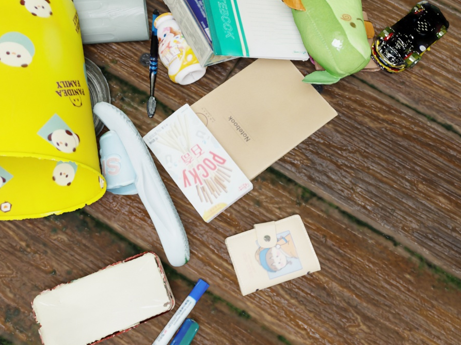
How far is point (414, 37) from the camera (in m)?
0.72
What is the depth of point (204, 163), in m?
0.67
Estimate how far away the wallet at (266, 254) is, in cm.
65.9
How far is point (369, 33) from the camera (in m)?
0.73
